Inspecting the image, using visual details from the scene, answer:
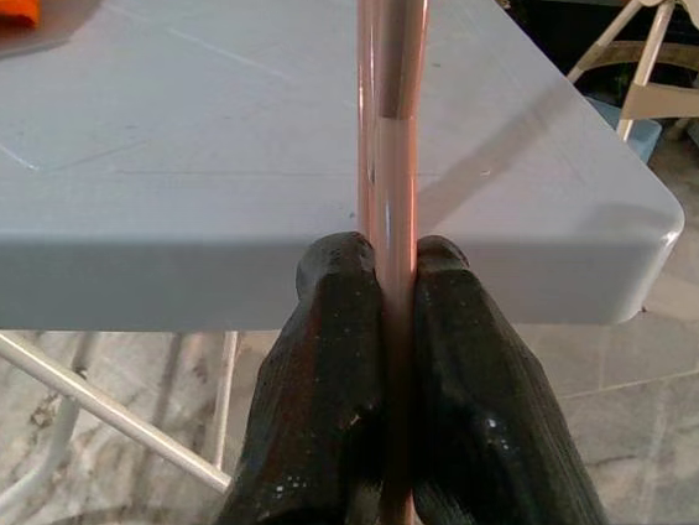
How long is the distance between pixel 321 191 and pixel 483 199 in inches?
2.10

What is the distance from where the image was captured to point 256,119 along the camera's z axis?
0.194 meters

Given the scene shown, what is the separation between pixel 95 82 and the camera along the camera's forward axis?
0.213 m

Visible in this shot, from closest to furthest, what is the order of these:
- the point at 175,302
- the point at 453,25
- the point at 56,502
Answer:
the point at 175,302 → the point at 453,25 → the point at 56,502

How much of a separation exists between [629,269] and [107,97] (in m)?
0.208

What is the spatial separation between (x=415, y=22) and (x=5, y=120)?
178 mm

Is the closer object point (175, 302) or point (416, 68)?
point (416, 68)

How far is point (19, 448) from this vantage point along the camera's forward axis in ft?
2.856

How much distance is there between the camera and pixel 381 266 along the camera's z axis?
80 millimetres

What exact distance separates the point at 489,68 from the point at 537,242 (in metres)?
0.123

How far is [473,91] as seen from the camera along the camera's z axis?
223 millimetres

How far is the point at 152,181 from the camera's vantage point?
0.531ft

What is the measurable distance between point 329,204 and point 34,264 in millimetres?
88

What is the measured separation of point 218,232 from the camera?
0.148m

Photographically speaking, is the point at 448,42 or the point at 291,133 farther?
the point at 448,42

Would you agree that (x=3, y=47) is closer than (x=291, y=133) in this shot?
No

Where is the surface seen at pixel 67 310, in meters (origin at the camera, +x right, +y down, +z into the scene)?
(-0.088, 0.015, 0.158)

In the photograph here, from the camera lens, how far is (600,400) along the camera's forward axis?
0.969 metres

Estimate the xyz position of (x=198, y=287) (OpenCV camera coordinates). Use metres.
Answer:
(-0.047, 0.008, 0.157)

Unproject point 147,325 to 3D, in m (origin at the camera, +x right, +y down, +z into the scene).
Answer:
(-0.066, 0.020, 0.165)

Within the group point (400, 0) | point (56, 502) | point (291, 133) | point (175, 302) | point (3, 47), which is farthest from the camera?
point (56, 502)

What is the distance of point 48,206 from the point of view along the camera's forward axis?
152 mm

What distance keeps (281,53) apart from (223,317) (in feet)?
0.478
